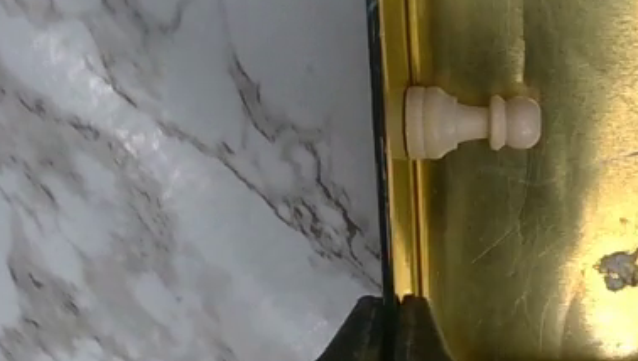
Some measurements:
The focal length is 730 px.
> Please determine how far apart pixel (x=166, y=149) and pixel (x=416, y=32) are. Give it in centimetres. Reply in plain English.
The straight-line distance between pixel (x=166, y=149) and pixel (x=416, y=32) is 6.9 centimetres.
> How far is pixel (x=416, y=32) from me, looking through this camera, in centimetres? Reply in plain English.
The camera is separated from pixel (x=416, y=32) by 17.2 centimetres.
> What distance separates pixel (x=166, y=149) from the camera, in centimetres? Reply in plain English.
Seen from the camera, pixel (x=166, y=149) lies at a depth of 19.1 centimetres.
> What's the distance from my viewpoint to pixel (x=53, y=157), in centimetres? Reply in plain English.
The estimated depth of pixel (x=53, y=157) from the camera is 19.2 centimetres.
